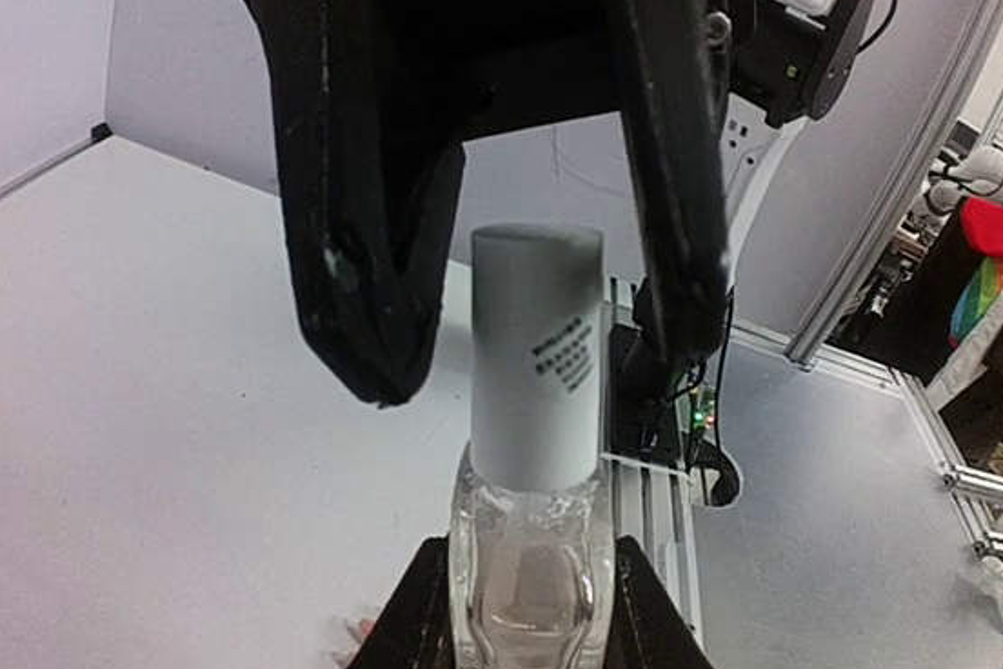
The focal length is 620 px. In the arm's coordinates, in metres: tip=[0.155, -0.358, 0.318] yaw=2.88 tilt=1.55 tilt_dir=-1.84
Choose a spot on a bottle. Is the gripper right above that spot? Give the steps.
Bottle: at (533, 602)
Going straight down, the gripper lands: below the image
Gap right in the image: about -0.006 m
Gap up in the image: about -0.019 m, after correcting for the viewing angle (in raw pixels, the point is above the landing spot)
Image right, in the arm's axes = (cos(yaw), sin(yaw)) = (cos(2.88), sin(2.88)) = (-0.966, 0.259)
Image up, in the arm's axes = (-sin(yaw), cos(yaw)) = (-0.259, -0.966)
Move = gap right * image right + gap up * image up = -0.006 * (-0.966, 0.259) + (-0.019) * (-0.259, -0.966) = (0.011, 0.017) m
Goal = tip + move = (0.155, -0.358) + (0.011, 0.017) = (0.166, -0.341) m
Length of the move = sqrt(0.011^2 + 0.017^2) = 0.02025 m
Lined up (within 0.02 m)? 0.02025 >= 0.02, so no
